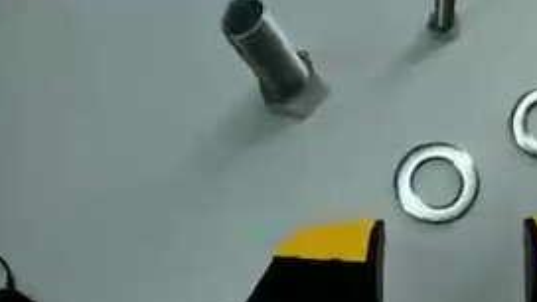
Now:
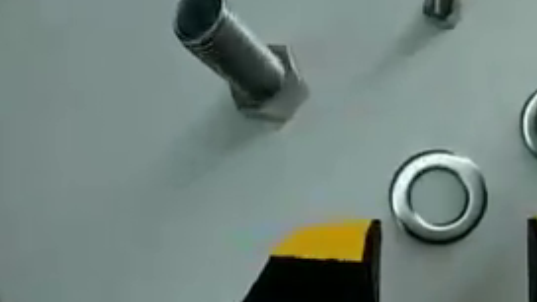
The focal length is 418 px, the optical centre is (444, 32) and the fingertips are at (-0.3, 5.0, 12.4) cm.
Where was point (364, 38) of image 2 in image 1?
[376, 47]
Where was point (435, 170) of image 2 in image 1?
[435, 160]
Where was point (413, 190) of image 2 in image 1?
[415, 177]
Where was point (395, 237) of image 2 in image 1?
[398, 220]
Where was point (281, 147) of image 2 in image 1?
[302, 140]
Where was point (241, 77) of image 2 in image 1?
[273, 73]
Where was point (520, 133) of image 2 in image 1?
[510, 131]
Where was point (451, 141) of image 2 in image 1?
[449, 135]
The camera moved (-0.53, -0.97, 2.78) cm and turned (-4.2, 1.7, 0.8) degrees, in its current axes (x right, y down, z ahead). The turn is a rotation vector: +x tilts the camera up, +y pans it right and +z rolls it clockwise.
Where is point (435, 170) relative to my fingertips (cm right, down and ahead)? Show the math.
Match in image 1: (435, 160)
Lens distortion: small
Without the rotation = (435, 160) rotated by (4.2, -1.7, -0.8) degrees = (424, 127)
Parallax in y = 127 - 170 = -43 px
Pixels from centre = 127 - 32 = 95 px
Depth = (focal length * move down - pixels from centre * move ahead) / parallax = (418 * (-0.97) - 95 * 2.78) / (-43) = (-405.46 - 264.1) / (-43) = -669.56 / (-43) = 15.6 cm
Right of the camera: about -0.4 cm
Down from the camera: about 5.4 cm
From the fingertips = (right, down, depth) - fingertips = (-0.4, 5.4, 15.6) - (-0.3, 5.0, 12.4) = (-0.1, 0.4, 3.2) cm
If I closed now, would that point be between the fingertips? no
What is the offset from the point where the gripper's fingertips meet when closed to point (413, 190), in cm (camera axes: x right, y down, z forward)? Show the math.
Match in image 1: (415, 177)
Lens distortion: small
Without the rotation = (415, 177) rotated by (4.2, -1.7, -0.8) degrees = (405, 144)
Parallax in y = 144 - 190 = -46 px
Pixels from centre = 144 - 32 = 112 px
Depth = (focal length * move down - pixels from centre * move ahead) / parallax = (418 * (-0.97) - 112 * 2.78) / (-46) = (-405.46 - 311.36) / (-46) = -716.82 / (-46) = 15.6 cm
Right of the camera: about -1.2 cm
Down from the camera: about 6.2 cm
From the fingertips = (right, down, depth) - fingertips = (-1.2, 6.2, 15.6) - (-0.3, 5.0, 12.4) = (-0.9, 1.2, 3.2) cm
If I closed now, would that point be between the fingertips? no
